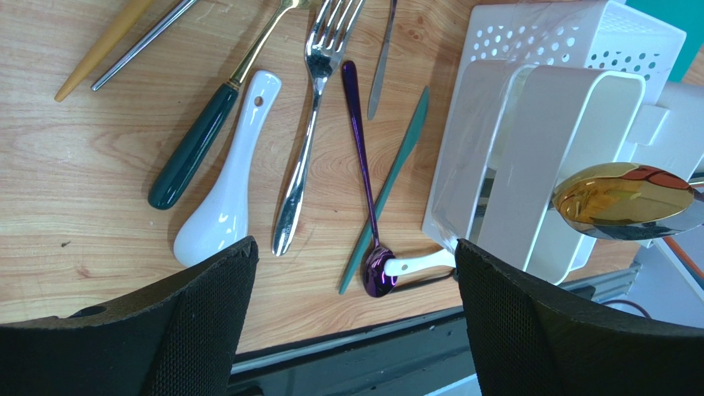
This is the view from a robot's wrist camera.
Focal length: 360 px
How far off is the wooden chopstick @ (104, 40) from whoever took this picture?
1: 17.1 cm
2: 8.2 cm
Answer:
1
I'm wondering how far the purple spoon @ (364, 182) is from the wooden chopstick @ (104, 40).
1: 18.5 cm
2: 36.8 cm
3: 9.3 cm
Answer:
1
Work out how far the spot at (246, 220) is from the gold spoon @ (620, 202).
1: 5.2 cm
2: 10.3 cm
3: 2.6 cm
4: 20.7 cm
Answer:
4
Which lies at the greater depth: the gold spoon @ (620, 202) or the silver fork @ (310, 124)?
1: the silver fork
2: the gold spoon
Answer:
1
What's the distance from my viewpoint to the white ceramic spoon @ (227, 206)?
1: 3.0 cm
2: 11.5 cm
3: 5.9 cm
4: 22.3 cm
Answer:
4
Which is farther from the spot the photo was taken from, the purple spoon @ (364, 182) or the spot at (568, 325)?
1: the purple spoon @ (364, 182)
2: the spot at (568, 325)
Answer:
1
